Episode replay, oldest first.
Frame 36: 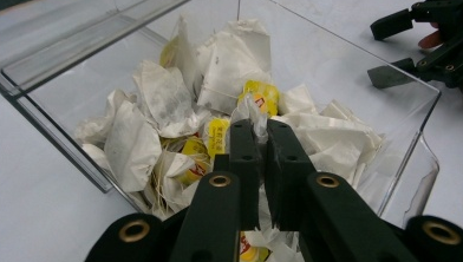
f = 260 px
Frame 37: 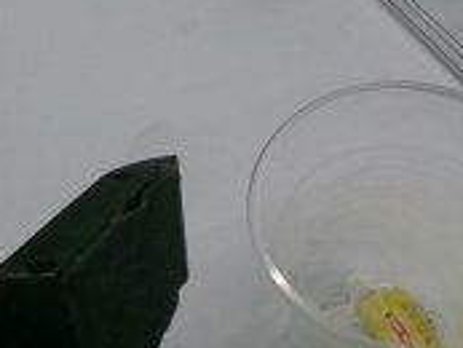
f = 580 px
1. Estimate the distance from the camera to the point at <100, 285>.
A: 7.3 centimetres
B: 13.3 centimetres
A
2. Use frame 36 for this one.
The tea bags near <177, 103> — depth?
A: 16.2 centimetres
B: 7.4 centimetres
A
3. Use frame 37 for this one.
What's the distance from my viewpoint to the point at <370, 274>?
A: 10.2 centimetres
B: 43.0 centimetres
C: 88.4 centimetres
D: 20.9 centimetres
D
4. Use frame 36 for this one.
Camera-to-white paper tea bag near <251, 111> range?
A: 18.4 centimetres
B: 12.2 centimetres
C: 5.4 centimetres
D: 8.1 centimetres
B
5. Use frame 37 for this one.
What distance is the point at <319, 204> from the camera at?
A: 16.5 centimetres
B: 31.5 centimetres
A
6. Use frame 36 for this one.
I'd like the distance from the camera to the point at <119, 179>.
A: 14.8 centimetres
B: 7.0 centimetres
A
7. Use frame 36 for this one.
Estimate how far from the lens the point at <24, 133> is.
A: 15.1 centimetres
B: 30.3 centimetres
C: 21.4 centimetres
C
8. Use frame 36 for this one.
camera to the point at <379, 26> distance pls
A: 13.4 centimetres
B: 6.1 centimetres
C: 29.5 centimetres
C
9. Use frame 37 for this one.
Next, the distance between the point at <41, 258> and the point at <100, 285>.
0.7 centimetres
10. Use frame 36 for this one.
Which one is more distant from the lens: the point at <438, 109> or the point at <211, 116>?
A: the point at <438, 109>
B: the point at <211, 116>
A
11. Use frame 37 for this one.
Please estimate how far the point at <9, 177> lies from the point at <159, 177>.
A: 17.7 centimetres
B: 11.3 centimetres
A
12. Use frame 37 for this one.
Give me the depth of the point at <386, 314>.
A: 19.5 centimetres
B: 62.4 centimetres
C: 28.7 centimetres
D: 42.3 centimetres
A
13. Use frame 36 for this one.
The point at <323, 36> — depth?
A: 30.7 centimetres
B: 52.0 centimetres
A
